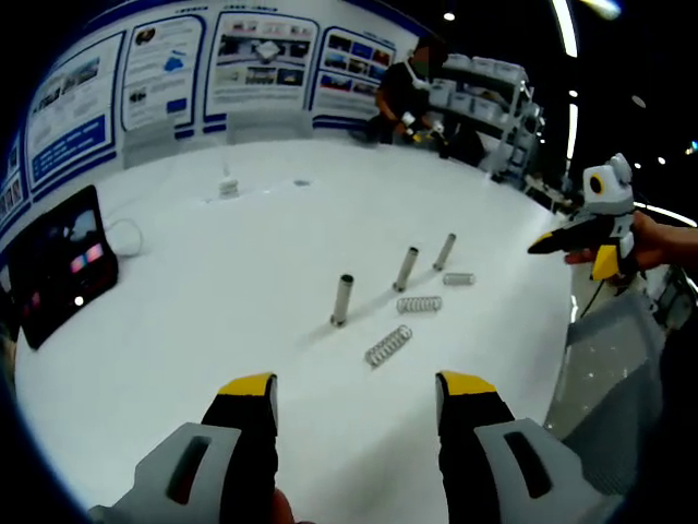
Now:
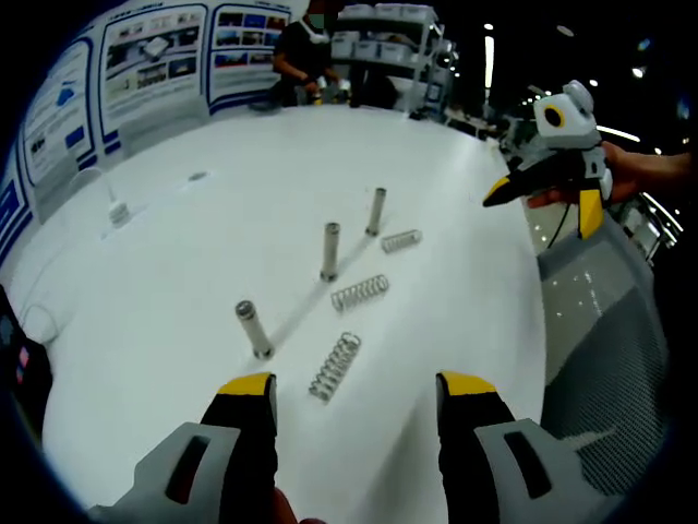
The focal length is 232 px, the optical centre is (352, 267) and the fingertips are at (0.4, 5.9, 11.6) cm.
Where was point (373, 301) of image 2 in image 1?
[426, 315]
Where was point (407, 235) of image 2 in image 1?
[464, 276]
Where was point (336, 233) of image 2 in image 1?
[415, 255]
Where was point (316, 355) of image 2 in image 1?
[376, 336]
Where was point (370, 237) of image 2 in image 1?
[435, 271]
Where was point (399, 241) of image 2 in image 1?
[457, 279]
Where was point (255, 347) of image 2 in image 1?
[334, 314]
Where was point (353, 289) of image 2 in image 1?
[415, 300]
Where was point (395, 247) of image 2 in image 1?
[453, 282]
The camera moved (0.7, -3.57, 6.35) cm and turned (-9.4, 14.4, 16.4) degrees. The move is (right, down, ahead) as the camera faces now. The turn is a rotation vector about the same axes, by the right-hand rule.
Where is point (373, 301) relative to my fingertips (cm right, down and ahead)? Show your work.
In image 1: (426, 315)
Lens distortion: small
Corrected for the turn = (426, 315) rotated by (9.4, -14.4, -16.4) degrees = (370, 262)
Disparity in y = 262 − 301 = -39 px
Pixels from centre = 262 − 267 = -5 px
Depth = (focal length × move down − pixels from centre × move ahead) / disparity = (232 × (-3.57) − (-5) × 6.35) / (-39) = (-828.24 − (-31.75)) / (-39) = -796.49 / (-39) = 20.4 cm
Right of the camera = (x − centre x) × depth / focal length = (373 − 352) × 20.4 / 232 = 1.8 cm
Down from the camera = (y − centre y) × depth / focal length = (301 − 267) × 20.4 / 232 = 3.0 cm
Offset = (right, down, depth) − fingertips = (1.8, 3.0, 20.4) − (0.4, 5.9, 11.6) = (1.4, -2.9, 8.8) cm
Between the fingers? no
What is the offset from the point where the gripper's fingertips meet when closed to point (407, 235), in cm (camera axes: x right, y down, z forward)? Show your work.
In image 1: (464, 276)
Lens distortion: too large to triangulate
Estimated depth ≈ 26.0 cm
Right of the camera ≈ 6.3 cm
Down from the camera ≈ -3.7 cm
Offset = (right, down, depth) − fingertips = (6.3, -3.7, 26.0) − (0.4, 5.9, 11.6) = (5.9, -9.6, 14.4) cm
Between the fingers? no
